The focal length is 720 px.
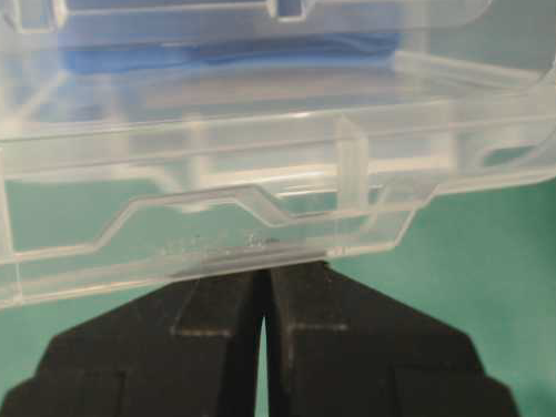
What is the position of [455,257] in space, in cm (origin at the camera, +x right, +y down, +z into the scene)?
(9.2, 2.6, 37.7)

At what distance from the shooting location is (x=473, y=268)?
1.247ft

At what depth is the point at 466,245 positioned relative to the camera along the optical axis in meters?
0.377

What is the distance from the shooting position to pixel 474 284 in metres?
0.382

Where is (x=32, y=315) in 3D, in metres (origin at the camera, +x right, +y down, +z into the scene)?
(-0.116, 0.051, 0.340)

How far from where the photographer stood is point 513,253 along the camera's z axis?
382 millimetres

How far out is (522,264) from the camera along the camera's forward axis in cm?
38.4

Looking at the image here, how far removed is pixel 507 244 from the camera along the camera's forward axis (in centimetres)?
38.1

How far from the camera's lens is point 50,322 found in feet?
1.109

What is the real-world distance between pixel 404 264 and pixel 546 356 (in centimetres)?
10.0

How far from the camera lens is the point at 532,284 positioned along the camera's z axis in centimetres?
38.7

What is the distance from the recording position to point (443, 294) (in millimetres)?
380

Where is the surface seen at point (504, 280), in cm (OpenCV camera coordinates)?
(12.0, 3.8, 38.4)
